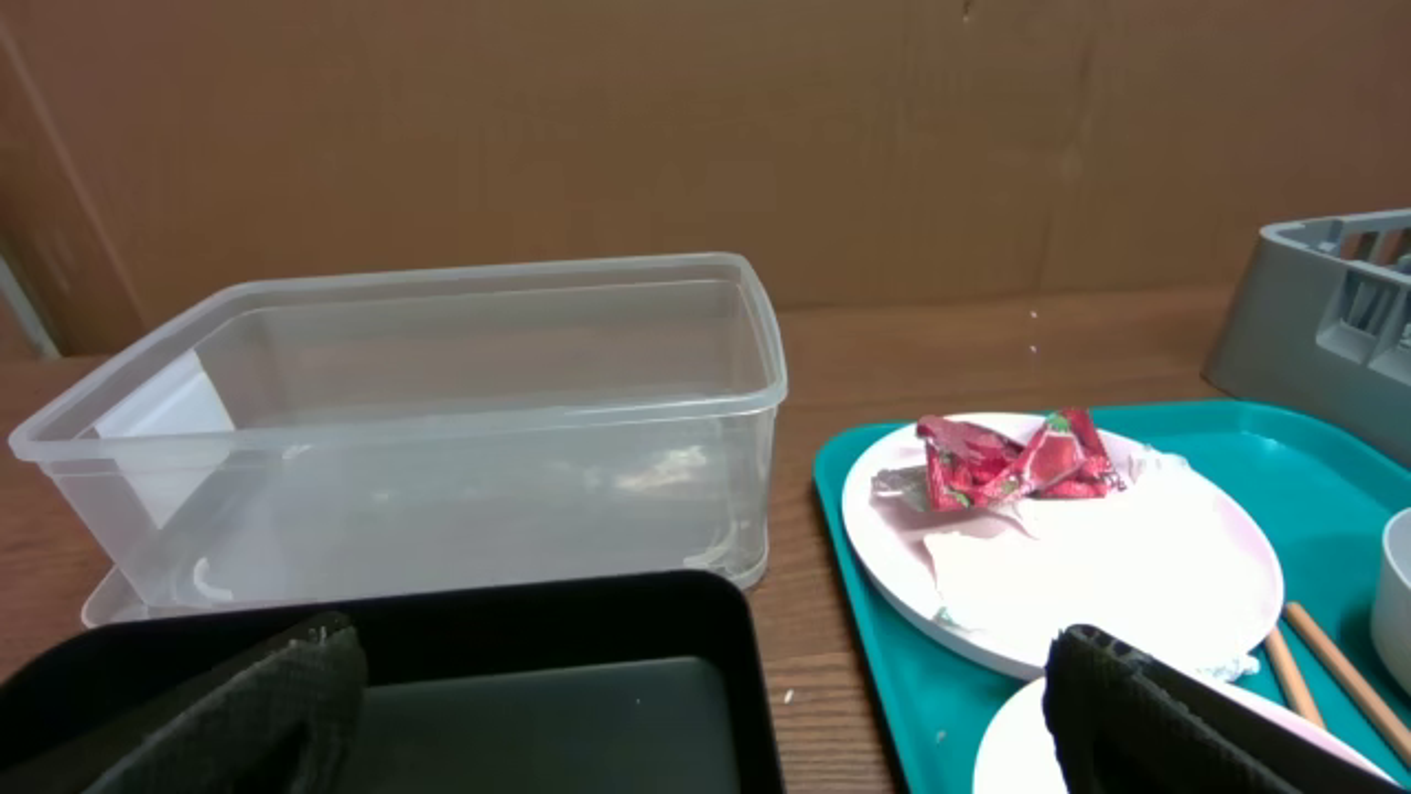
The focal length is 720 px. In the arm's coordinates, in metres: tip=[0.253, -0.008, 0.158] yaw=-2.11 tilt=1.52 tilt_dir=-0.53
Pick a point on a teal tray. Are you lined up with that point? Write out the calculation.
Teal tray: at (1315, 484)
Where the gripper would land if it went straight down: below the image
Offset right in the image ~ 0.324 m
Offset up in the image ~ 0.247 m
Image right, in the arm's axes = (cos(yaw), sin(yaw)) = (cos(-2.11), sin(-2.11)) = (-0.513, -0.858)
Image up, in the arm's axes = (-sin(yaw), cos(yaw)) = (0.858, -0.513)
Move = offset right * image right + offset up * image up = 0.324 * (-0.513, -0.858) + 0.247 * (0.858, -0.513) = (0.046, -0.405) m
Goal = tip + move = (0.253, -0.008) + (0.046, -0.405) = (0.299, -0.413) m
Distance to move = sqrt(0.046**2 + (-0.405)**2) = 0.408 m
Lined up (within 0.02 m)? 0.408 >= 0.02, so no
